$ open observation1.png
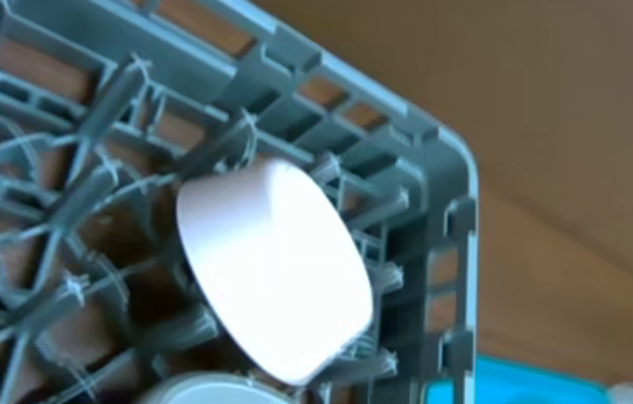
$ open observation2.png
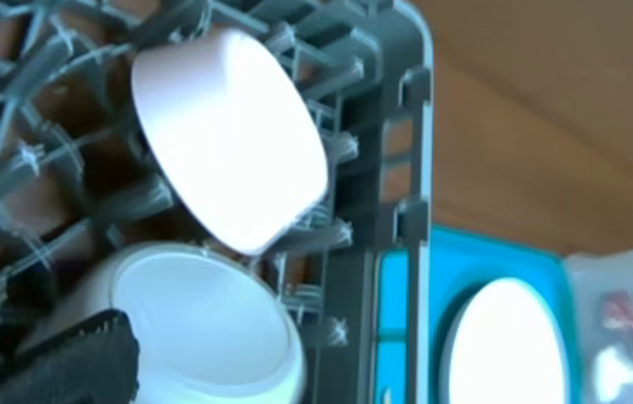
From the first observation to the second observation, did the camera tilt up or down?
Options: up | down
down
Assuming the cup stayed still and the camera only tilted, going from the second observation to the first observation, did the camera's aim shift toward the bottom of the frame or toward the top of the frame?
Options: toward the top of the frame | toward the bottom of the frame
toward the top of the frame
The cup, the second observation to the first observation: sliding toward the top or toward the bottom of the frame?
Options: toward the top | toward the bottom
toward the bottom
